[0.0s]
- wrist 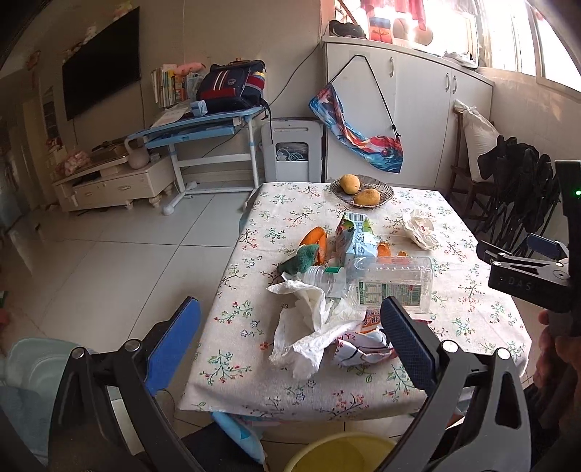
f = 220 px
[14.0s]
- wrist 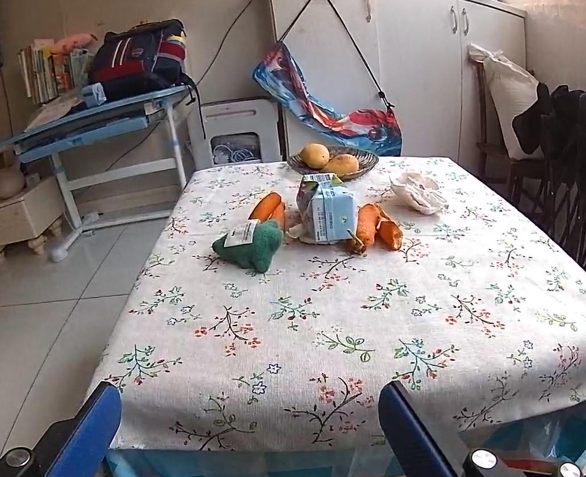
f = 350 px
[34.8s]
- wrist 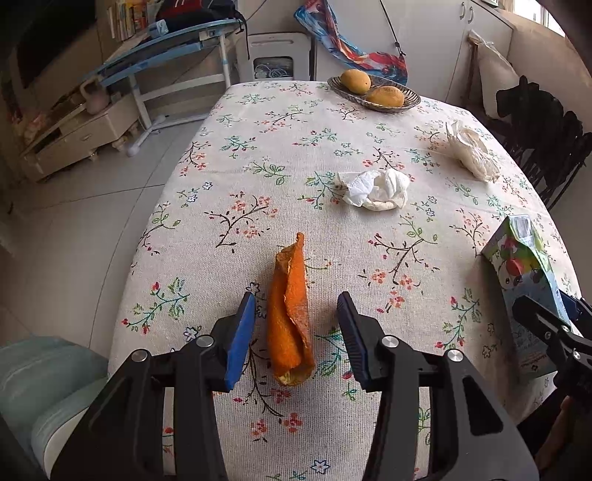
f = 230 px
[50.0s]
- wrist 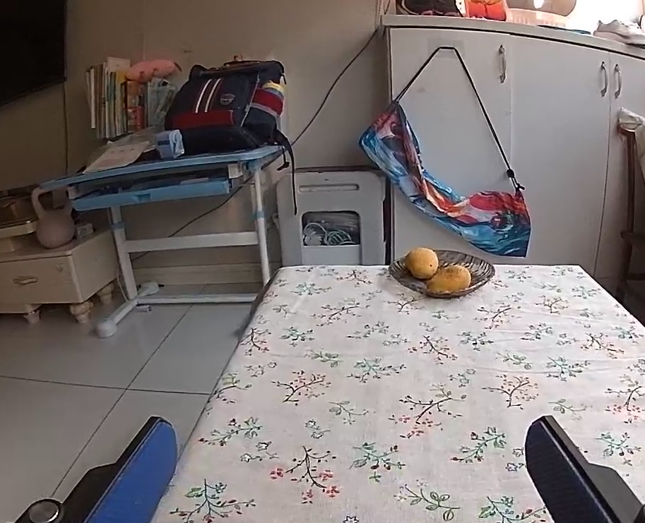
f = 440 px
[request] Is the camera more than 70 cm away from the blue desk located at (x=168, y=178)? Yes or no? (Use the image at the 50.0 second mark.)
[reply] yes
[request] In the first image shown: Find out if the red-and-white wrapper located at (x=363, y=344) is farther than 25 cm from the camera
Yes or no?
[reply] no
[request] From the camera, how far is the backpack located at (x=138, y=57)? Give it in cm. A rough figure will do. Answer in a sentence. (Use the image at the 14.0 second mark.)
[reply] The depth is 98 cm.
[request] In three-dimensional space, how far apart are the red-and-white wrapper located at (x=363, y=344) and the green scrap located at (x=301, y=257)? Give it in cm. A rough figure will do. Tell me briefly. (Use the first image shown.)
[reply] Straight line: 14 cm.
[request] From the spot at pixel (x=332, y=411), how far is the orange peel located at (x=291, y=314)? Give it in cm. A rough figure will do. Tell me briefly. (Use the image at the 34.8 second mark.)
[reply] About 6 cm, straight-line.
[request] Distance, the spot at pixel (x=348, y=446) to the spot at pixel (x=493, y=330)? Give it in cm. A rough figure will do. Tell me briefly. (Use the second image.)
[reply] Estimated: 14 cm.
